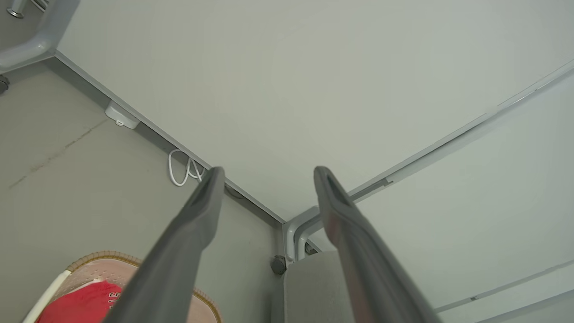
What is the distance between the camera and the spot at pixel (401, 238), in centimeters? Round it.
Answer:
106
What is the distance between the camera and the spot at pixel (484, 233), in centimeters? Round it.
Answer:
105
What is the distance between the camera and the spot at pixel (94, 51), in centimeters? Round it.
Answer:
57
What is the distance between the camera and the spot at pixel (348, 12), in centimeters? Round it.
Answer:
55
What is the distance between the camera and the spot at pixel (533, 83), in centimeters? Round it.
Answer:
67
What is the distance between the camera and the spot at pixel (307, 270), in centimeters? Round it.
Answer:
69
